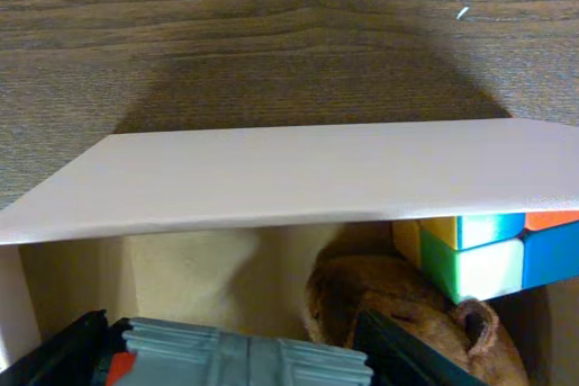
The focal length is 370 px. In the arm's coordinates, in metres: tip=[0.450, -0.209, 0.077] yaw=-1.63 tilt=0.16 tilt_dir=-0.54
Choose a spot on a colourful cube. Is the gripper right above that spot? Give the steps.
Colourful cube: at (557, 245)
Going straight down, the gripper lands at: (221, 217)
Offset right in the picture ≈ 0.118 m
Offset up in the picture ≈ 0.007 m, after correcting for the viewing angle (in raw pixels, the point is below the landing spot)
Picture right, in the arm's axes = (cos(yaw), sin(yaw)) = (cos(-1.63), sin(-1.63)) = (-0.059, -0.998)
Picture up, in the arm's axes = (-sin(yaw), cos(yaw)) = (0.998, -0.059)
Move = offset right · picture right + offset up · picture up = 0.118 · (-0.059, -0.998) + 0.007 · (0.998, -0.059) = (0.000, -0.118) m
New position = tip + move = (0.450, -0.209) + (0.000, -0.118) = (0.450, -0.327) m
Distance to move = √(0.000² + (-0.118)²) = 0.118 m
Lined up (within 0.02 m)? 0.118 ≥ 0.02, so no
